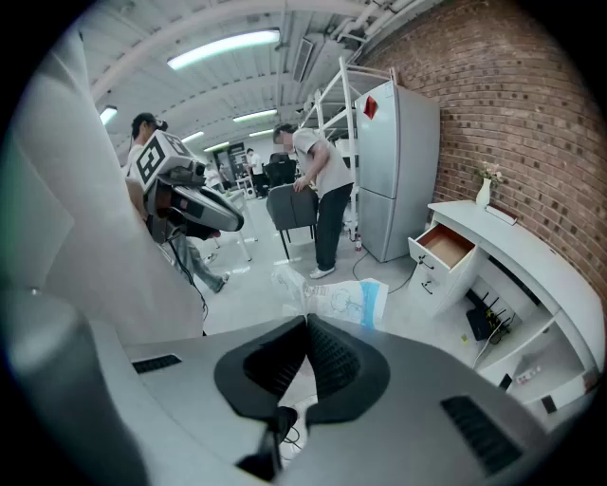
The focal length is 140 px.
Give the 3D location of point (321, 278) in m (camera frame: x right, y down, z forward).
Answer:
(0.198, 0.401, 1.566)

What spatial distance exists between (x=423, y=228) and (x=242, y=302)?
2272 millimetres

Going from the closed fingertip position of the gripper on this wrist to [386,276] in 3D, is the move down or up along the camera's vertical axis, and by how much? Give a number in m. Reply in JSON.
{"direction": "down", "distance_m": 0.319}

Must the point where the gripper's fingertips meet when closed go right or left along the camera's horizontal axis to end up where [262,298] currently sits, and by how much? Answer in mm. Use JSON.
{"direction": "left", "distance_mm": 429}

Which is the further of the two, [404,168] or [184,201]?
[404,168]

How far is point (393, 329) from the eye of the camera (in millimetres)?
955

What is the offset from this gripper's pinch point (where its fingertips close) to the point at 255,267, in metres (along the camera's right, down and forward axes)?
(-0.641, 0.281, 1.780)

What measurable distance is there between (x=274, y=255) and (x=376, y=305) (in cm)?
199.5

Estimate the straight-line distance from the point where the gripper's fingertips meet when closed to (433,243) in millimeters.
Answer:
1214

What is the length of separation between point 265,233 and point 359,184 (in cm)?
183.5

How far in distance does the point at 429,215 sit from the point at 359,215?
0.87m

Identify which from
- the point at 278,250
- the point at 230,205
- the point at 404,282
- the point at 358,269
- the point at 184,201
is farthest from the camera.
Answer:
the point at 278,250

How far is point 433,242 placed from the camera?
844 mm

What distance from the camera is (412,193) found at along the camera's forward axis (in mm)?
1142

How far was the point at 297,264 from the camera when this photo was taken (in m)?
1.82

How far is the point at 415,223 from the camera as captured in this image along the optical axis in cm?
136.7

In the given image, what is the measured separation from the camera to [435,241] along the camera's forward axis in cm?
83.9

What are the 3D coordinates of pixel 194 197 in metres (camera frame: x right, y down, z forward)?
(-0.155, -0.064, 0.172)

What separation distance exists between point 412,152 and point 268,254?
2069 mm

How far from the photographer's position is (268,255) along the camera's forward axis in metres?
2.07

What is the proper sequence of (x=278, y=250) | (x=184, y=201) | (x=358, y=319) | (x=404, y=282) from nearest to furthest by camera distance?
1. (x=358, y=319)
2. (x=184, y=201)
3. (x=404, y=282)
4. (x=278, y=250)

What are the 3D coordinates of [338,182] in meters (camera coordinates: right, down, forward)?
(0.291, -0.501, 1.131)

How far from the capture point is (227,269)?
1929 millimetres

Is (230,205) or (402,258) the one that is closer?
(230,205)

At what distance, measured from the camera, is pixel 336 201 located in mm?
1193

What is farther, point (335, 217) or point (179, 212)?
point (335, 217)

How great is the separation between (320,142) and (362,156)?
650 millimetres
